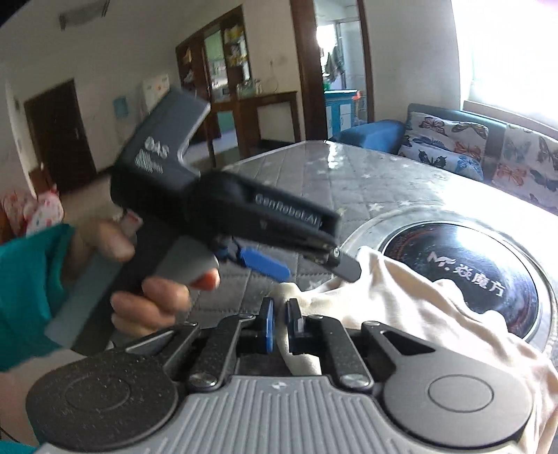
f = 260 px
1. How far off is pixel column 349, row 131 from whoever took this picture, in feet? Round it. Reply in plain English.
5 ft or so.
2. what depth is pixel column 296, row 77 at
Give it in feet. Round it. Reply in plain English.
Roughly 8 ft from the viewpoint.
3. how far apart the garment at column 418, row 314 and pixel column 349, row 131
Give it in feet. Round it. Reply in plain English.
~5 ft
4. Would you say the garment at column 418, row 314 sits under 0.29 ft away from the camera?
No.
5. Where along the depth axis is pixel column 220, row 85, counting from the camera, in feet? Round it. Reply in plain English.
Approximately 13 ft.
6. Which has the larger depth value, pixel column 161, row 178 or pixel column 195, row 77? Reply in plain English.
My answer is pixel column 195, row 77.
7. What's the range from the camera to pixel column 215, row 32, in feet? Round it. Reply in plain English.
It's about 10 ft away.
